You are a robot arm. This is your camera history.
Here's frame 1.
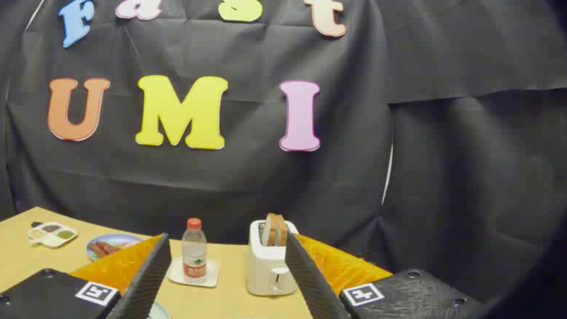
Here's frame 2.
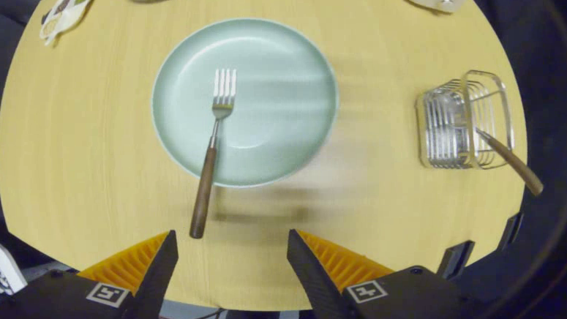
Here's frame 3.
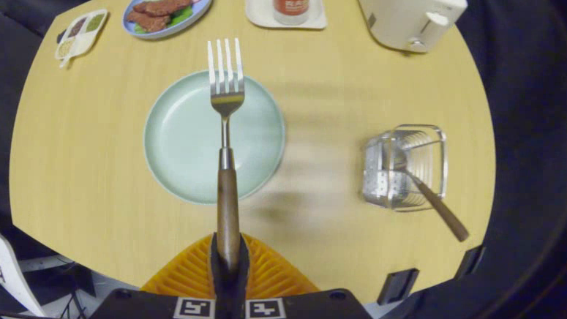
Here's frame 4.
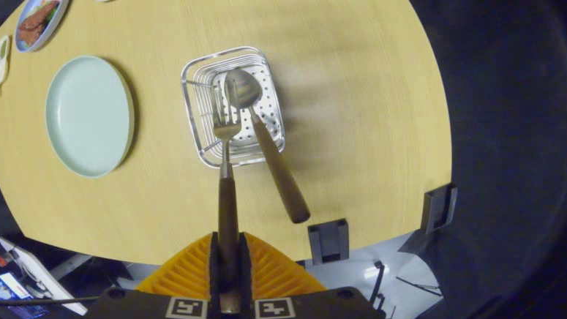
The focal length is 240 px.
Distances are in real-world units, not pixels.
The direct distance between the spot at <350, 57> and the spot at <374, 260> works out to 137.7cm.
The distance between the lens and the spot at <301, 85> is 25.9cm.
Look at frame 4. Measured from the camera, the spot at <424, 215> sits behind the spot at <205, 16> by 6.6cm.
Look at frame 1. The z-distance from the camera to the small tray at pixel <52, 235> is 43.3cm.
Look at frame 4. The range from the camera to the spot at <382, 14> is 23.5cm.
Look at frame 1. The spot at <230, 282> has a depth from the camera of 52.7cm.
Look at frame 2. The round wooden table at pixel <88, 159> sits 24.9cm from the camera.
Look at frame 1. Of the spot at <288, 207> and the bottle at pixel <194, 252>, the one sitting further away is the spot at <288, 207>.
